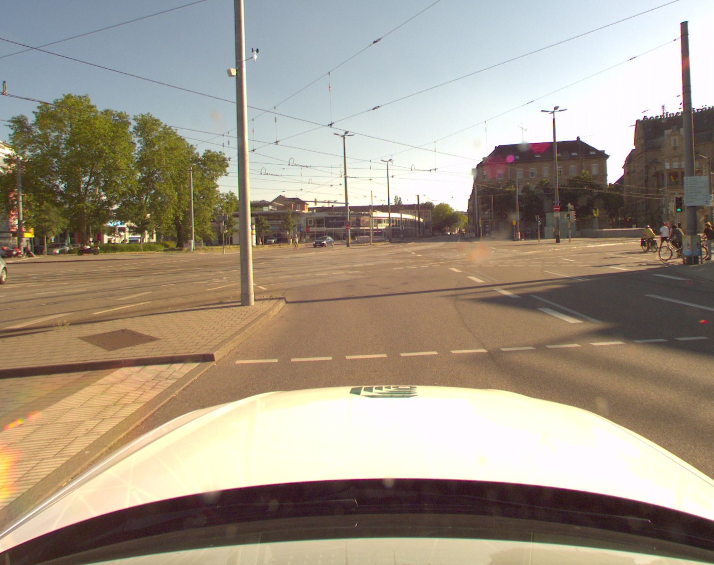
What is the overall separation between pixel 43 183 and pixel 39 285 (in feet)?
147

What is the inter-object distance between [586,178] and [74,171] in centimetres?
7669

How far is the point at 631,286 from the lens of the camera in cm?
1131

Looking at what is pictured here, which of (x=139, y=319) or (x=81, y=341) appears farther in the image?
(x=139, y=319)

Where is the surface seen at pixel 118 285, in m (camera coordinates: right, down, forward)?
(-8.34, 0.03, 14.90)

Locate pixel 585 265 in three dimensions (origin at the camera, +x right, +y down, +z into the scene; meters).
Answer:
(10.09, -0.75, 17.53)

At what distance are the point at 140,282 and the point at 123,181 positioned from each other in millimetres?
44473

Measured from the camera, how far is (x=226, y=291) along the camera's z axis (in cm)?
1192

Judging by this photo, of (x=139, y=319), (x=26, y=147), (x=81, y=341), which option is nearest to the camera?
(x=81, y=341)

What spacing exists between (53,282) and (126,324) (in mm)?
12890

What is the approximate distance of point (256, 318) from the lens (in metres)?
7.42

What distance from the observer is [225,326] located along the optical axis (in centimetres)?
679

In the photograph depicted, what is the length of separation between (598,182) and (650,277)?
67.3m

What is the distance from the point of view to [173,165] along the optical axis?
5771cm

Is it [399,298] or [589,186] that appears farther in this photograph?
[589,186]

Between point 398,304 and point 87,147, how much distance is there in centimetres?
6030

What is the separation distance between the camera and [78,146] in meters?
47.7

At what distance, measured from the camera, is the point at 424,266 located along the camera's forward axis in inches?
718

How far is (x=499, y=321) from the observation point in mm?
7352

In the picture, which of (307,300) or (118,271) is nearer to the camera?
(307,300)

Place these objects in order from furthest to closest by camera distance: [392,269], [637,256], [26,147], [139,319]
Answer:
[26,147] → [637,256] → [392,269] → [139,319]

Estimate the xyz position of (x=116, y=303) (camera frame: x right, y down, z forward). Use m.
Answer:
(-5.94, 0.46, 10.60)

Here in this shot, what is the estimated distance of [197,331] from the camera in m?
6.47
